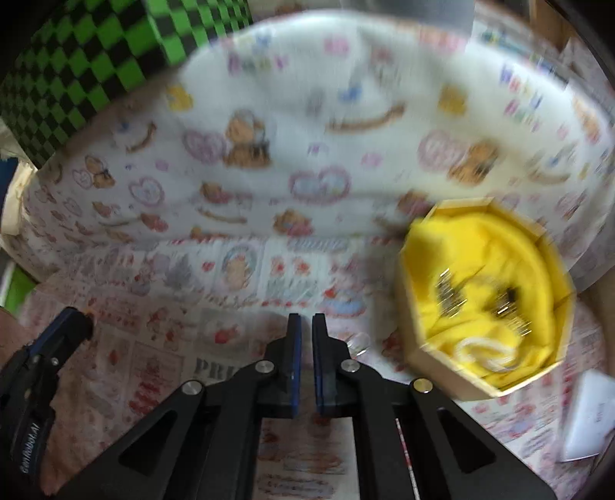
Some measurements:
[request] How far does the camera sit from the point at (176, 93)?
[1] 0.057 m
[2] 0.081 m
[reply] 2
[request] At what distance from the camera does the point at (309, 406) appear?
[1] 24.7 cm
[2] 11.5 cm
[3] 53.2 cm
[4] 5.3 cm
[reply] 2
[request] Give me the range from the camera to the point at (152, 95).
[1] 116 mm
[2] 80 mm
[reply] 2
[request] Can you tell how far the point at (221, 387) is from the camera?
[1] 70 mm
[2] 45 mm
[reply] 1
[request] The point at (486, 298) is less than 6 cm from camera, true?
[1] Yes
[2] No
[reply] 2
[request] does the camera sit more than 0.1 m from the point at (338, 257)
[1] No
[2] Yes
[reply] 2
